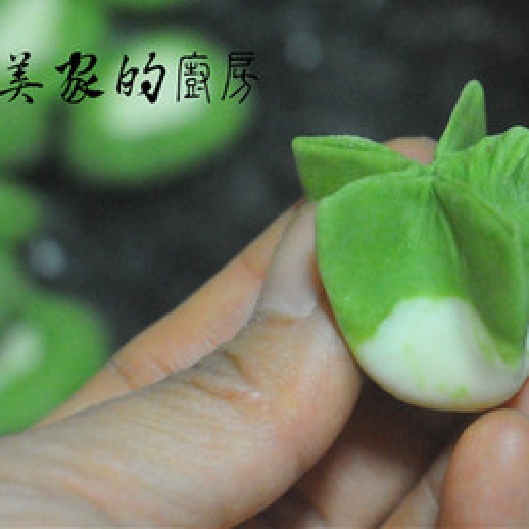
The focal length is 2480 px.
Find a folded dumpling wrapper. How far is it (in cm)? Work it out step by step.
Position in the image: (450, 256)
Edge pixels: (385, 146), (511, 395)
Size in pixels = sqrt((511 - 385)**2 + (395 - 146)**2) = 279 px
Physical size ~ 4.2 cm
Depth = focal length * physical size / size in pixels = 2480 * 4.2 / 279 = 37.3 cm
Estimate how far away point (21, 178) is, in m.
0.65
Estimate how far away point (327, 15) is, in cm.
68.6
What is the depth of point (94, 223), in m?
0.65
